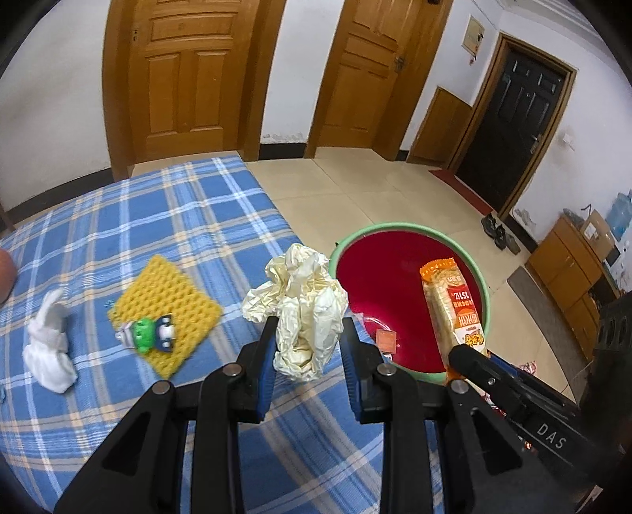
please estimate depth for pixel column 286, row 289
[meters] 0.121
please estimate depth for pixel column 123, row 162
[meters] 1.074
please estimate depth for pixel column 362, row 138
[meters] 2.037
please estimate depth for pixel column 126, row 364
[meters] 0.134
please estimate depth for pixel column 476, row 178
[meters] 2.230
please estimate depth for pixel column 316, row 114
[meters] 1.436
